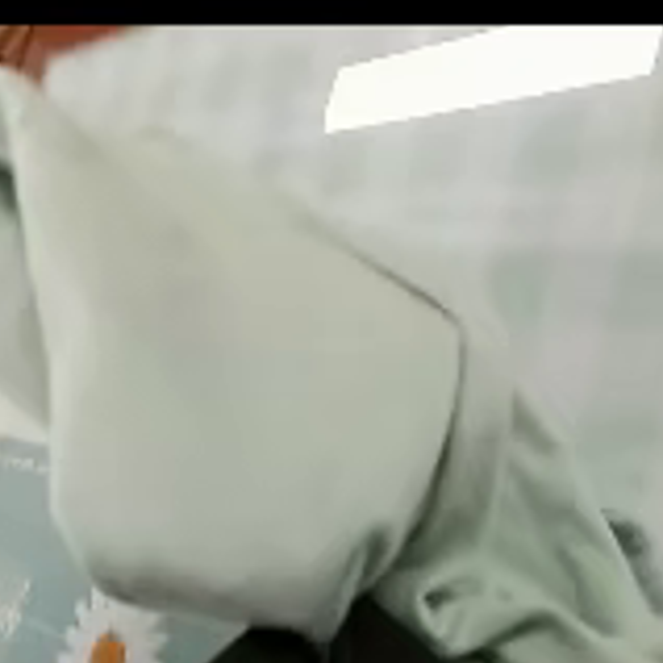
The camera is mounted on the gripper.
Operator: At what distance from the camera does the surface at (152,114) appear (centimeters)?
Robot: Estimated at 78.9 centimeters.
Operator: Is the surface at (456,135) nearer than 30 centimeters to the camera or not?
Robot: Nope
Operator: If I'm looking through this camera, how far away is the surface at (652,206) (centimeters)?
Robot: Depth: 45.2 centimeters.
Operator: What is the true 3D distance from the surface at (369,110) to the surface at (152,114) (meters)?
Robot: About 0.251 meters apart.
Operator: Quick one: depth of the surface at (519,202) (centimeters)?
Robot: About 50.6 centimeters.
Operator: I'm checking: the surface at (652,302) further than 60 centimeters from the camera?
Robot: Nope
